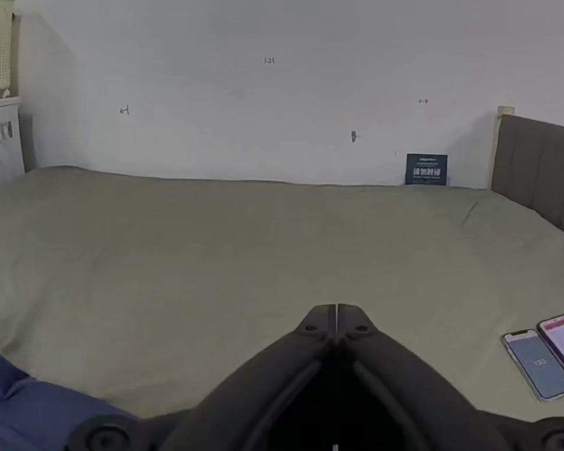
**Question:** Depth estimate for the surface at (529, 146), please.
[a] 0.85 meters
[b] 1.23 meters
**Answer:** [a]

**Question:** From the camera's point of view, is the surface at (422, 71) more than 0.4 meters away?
[a] No
[b] Yes
**Answer:** [b]

**Question:** Of the surface at (228, 129) and the surface at (113, 222), which one is farther from the camera?
[a] the surface at (113, 222)
[b] the surface at (228, 129)
**Answer:** [b]

**Question:** Find the depth of the surface at (545, 0).
[a] 0.33 meters
[b] 0.53 meters
[c] 0.86 meters
**Answer:** [c]

**Question:** Is the camera more than 0.77 meters away from the surface at (471, 79)?
[a] Yes
[b] No
**Answer:** [a]

**Question:** Does the gap between the lens and the surface at (216, 9) exceed 2 meters?
[a] No
[b] Yes
**Answer:** [a]

**Question:** Please estimate how far the surface at (228, 129) lies from the surface at (422, 71).
[a] 0.54 meters
[b] 0.80 meters
**Answer:** [b]

